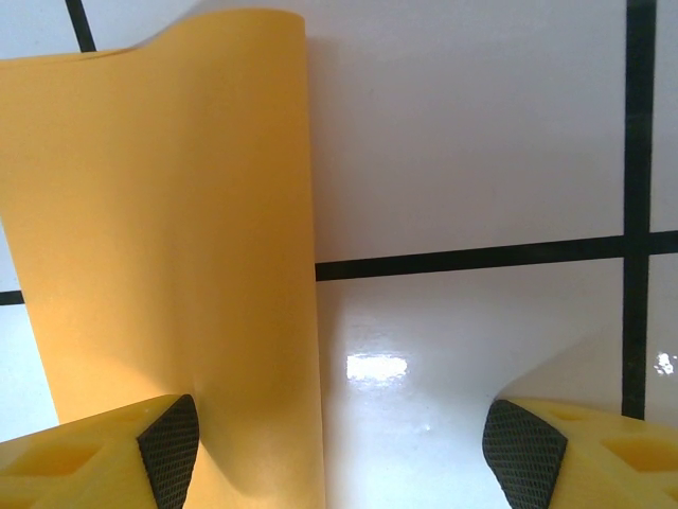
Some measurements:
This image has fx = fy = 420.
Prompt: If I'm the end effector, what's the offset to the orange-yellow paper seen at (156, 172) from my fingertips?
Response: left by 3.9 cm, up by 5.0 cm and forward by 1.6 cm

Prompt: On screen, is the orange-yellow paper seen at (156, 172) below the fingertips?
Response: no

